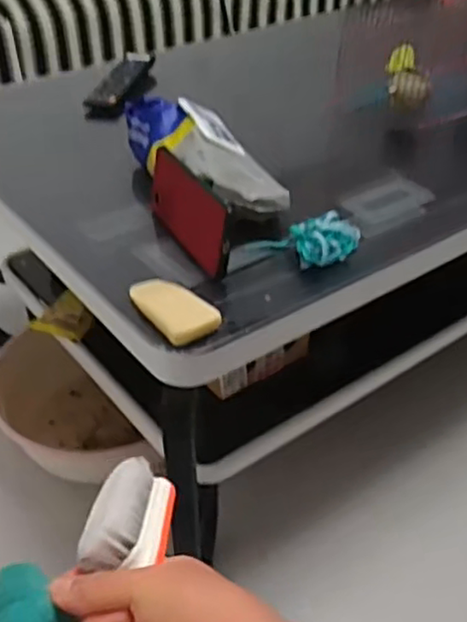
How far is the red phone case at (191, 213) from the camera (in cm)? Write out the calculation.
Opposite edges: (158, 149), (219, 280)
Actual size ≈ 14.6 cm
Size in pixels = √((219 − 158)² + (280 − 149)²) = 145 px
Focal length ≈ 670 px
Depth = focal length × actual size ÷ size in pixels = 670 × 14.6 ÷ 145 = 67.5 cm
